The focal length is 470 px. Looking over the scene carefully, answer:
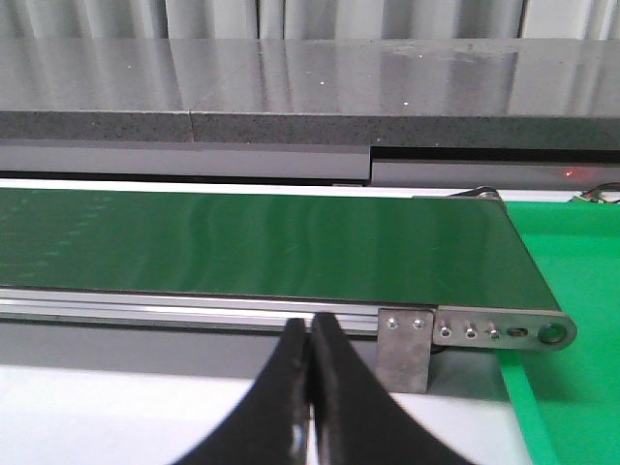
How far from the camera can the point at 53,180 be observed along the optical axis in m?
0.64

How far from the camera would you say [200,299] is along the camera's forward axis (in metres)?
0.30

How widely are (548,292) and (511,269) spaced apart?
29 mm

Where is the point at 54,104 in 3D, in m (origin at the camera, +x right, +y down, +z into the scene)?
(-0.327, -0.149, 0.605)

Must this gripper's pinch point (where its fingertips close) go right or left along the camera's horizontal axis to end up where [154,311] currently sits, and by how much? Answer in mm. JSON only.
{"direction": "left", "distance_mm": 106}

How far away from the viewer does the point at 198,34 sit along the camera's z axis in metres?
1.09

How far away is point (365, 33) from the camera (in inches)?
41.60

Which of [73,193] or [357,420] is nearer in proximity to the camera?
[357,420]

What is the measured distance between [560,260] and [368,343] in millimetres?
235

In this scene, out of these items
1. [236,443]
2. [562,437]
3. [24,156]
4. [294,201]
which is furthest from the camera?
[24,156]

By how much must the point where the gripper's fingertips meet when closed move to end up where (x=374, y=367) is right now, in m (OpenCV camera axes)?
(0.040, 0.065, 0.201)

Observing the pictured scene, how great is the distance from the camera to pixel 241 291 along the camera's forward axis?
1.008 feet

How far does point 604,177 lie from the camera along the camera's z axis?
1.842 feet

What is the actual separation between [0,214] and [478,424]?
40.4 cm

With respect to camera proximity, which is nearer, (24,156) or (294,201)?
(294,201)

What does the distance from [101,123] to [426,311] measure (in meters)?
0.48

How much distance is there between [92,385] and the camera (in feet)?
1.08

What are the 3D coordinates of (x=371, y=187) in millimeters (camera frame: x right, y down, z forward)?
(73, -44, 600)

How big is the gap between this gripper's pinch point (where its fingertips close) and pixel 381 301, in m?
0.18

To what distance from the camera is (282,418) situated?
0.237 feet

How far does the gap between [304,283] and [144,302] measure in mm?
105

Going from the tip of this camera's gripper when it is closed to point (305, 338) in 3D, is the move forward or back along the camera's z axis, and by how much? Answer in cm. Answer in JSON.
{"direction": "back", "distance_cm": 1.7}

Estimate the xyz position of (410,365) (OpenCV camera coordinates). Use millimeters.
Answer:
(62, 91, 304)

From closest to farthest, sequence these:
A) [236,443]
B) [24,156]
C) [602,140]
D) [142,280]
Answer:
[236,443] → [142,280] → [602,140] → [24,156]

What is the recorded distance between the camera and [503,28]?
1.03 meters

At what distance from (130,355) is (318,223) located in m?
0.17

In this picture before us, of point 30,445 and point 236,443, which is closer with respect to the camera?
point 236,443
